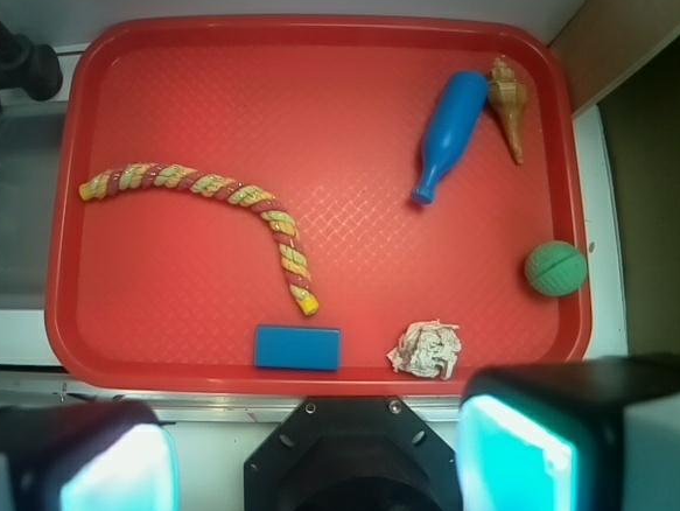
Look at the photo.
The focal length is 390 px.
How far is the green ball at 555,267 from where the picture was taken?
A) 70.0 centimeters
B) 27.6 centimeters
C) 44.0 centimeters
B
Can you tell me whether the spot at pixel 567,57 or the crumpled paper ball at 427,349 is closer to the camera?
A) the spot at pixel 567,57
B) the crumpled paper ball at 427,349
B
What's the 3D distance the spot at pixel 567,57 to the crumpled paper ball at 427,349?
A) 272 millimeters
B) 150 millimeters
A
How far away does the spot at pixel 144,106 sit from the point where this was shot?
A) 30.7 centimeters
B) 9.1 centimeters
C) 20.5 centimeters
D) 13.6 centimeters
A
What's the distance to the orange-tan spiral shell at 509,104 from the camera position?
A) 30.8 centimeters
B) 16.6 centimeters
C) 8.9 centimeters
A
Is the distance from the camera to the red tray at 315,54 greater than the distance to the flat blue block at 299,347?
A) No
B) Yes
B
